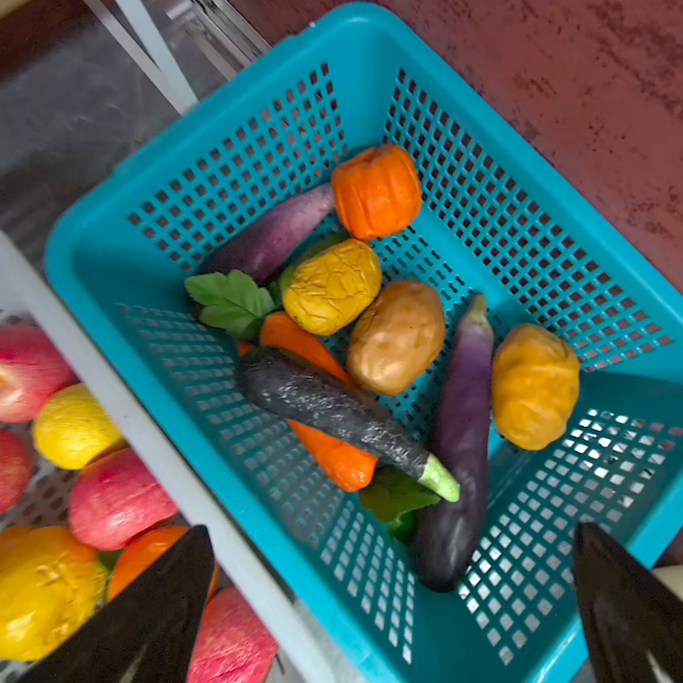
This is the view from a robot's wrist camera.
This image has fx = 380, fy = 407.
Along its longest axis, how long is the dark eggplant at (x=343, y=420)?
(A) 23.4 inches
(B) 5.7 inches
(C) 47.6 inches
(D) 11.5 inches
B
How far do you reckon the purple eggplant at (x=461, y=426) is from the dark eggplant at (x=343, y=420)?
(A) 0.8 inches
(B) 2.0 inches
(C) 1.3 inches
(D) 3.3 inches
D
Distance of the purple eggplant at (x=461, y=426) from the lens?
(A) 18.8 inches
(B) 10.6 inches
B
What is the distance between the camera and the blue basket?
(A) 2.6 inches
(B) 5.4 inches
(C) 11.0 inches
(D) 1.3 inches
C
